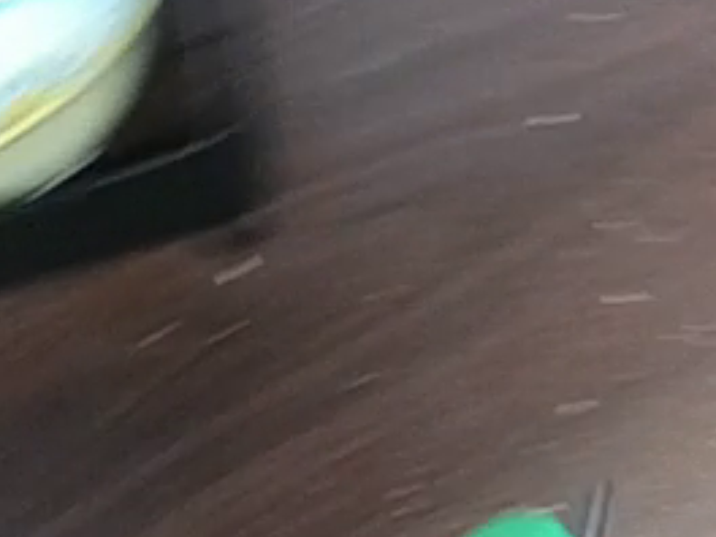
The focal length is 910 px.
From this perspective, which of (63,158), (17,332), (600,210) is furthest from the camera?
(17,332)

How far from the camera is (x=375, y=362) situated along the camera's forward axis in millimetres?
298

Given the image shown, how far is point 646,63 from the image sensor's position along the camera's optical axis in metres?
0.32

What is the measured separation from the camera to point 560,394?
11.20 inches

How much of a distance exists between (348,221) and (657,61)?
5.00 inches

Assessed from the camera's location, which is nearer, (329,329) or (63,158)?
(63,158)

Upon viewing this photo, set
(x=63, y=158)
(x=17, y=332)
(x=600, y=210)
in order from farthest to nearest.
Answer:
(x=17, y=332), (x=600, y=210), (x=63, y=158)

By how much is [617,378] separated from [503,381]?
3.7 centimetres

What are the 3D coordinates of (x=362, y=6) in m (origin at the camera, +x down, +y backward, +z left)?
(-0.100, -0.342, 0.001)

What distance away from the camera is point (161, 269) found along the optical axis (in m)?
0.32

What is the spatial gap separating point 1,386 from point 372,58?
0.593 feet

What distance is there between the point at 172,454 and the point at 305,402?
1.93 inches

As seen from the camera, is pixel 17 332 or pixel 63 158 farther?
pixel 17 332

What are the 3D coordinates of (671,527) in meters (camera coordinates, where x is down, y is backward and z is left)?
(0.082, -0.265, -0.096)

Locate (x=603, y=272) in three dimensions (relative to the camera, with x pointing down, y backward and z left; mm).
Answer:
(1, -295, -81)

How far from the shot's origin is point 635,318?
288 mm

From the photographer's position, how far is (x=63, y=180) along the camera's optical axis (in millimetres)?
308

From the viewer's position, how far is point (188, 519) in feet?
0.96

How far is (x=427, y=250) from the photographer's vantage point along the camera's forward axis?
0.31m

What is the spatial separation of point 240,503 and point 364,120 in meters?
0.14

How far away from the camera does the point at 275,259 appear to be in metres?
0.31
